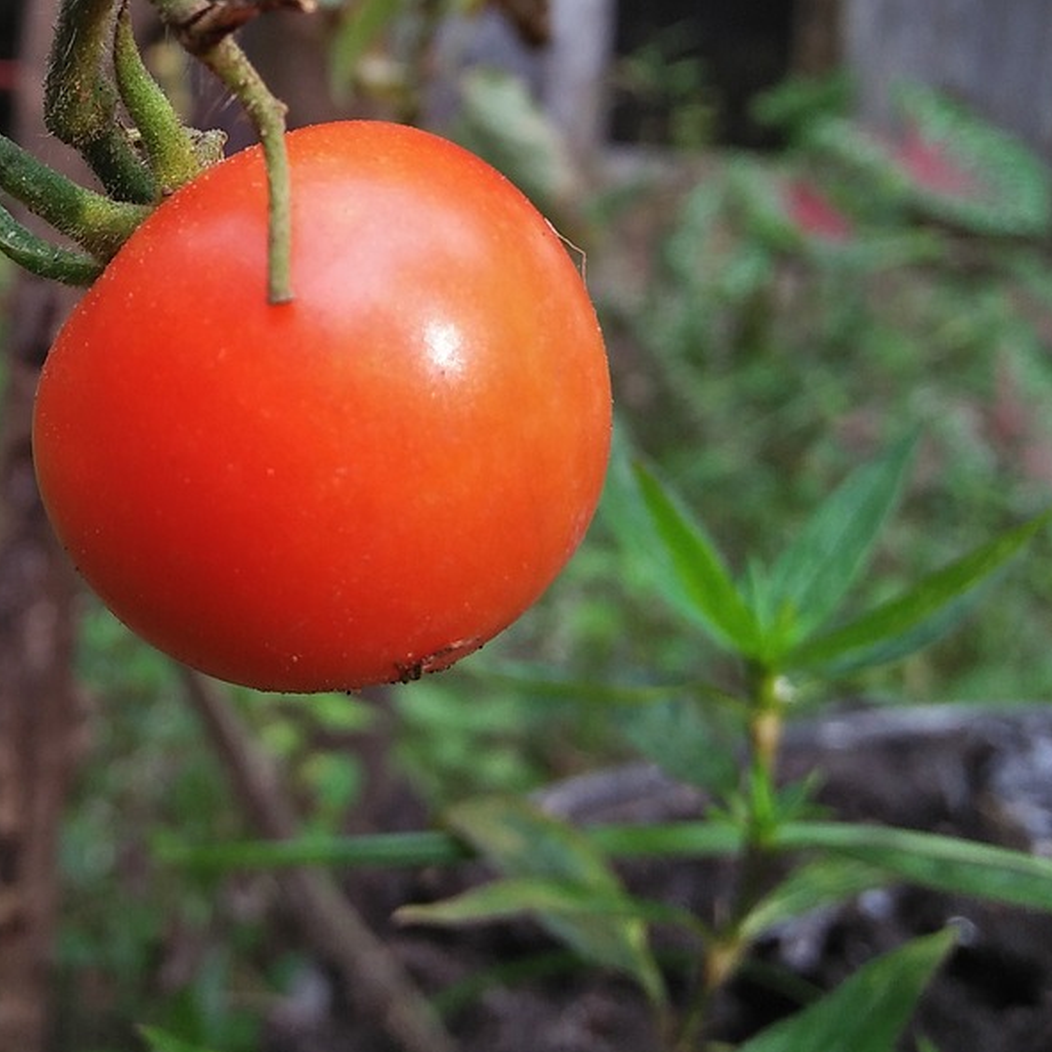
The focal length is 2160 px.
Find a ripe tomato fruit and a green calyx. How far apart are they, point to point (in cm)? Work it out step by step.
Ripe tomato fruit: at (326, 417), depth ≈ 15.5 cm
Green calyx: at (79, 202), depth ≈ 16.4 cm
Gap in the image plane ≈ 2.5 cm
Depth gap = 16.4 − 15.5 = 0.9 cm
Straight-line distance = √(gap in the image plane² + depth gap²) = √(2.5² + 0.9²) = 2.7 cm
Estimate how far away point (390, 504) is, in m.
0.155
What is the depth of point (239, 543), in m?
0.156
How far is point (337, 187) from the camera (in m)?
0.158
